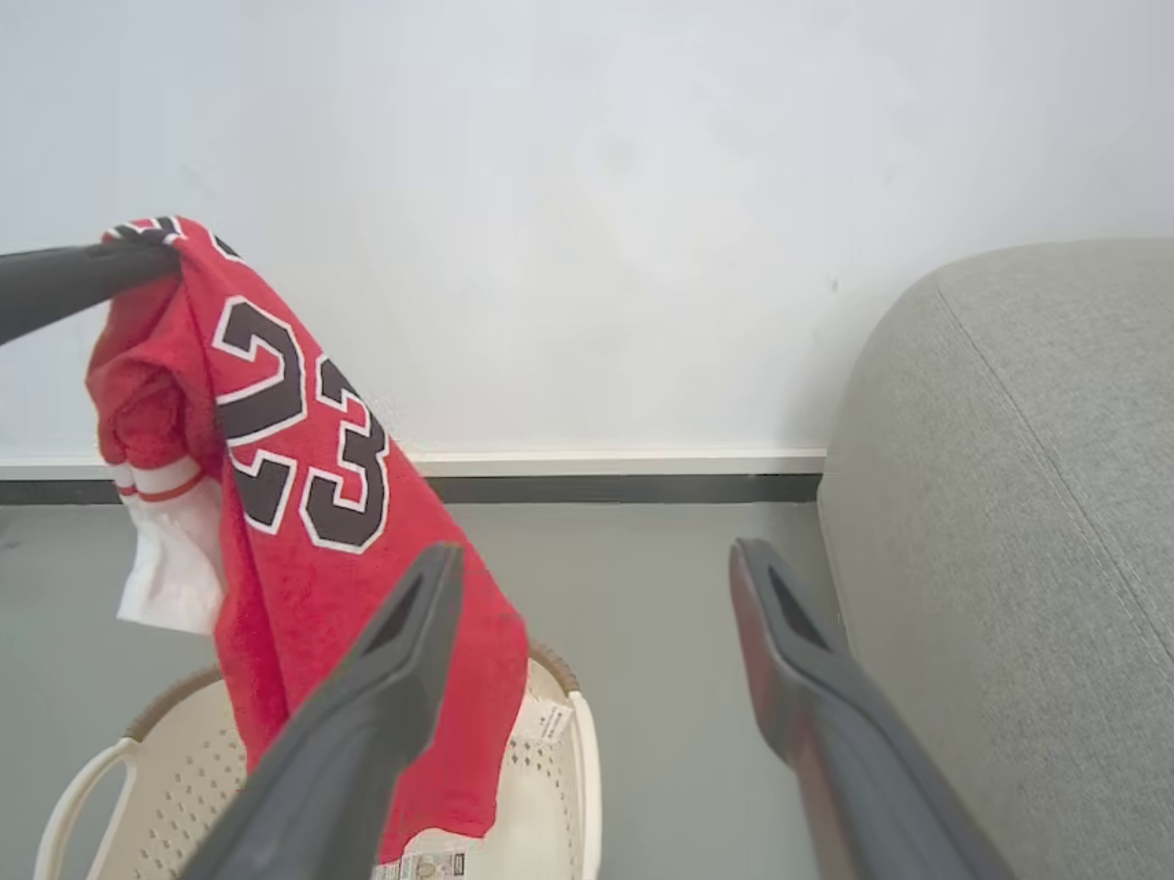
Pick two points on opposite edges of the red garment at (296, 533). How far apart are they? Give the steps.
Actual size ≈ 9.7 cm
Edge pixels: (180, 625), (401, 451)
Apparent size = √((401 − 180)² + (625 − 451)²) = 281 px
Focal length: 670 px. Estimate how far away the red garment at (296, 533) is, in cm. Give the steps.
Depth = focal length × actual size ÷ apparent size = 670 × 9.7 ÷ 281 = 23.1 cm
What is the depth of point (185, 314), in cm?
20.8
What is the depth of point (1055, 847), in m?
0.24
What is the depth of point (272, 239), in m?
0.60
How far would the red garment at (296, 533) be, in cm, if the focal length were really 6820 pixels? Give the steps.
Depth = focal length × actual size ÷ apparent size = 6820 × 9.7 ÷ 281 = 235.4 cm
